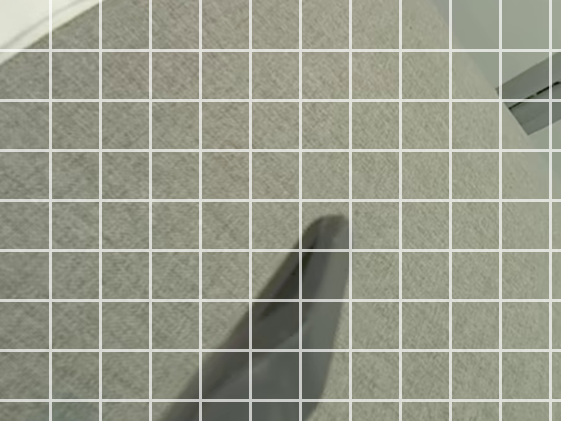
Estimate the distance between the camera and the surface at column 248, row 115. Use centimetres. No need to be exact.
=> Somewhere near 22 cm.
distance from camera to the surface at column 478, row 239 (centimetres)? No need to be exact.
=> That's 29 cm.
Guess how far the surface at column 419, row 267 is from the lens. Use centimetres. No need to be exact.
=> Roughly 25 cm.
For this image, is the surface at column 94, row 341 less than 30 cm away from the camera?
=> yep
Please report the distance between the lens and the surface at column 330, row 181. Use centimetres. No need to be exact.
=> The camera is 24 cm from the surface at column 330, row 181.
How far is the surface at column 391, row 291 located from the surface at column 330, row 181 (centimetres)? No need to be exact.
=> Best guess: 5 cm.
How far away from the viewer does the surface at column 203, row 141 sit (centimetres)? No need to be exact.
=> Depth: 21 cm.
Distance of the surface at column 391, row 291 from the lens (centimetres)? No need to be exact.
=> Somewhere near 24 cm.
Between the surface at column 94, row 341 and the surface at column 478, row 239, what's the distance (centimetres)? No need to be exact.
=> My estimate is 18 cm.
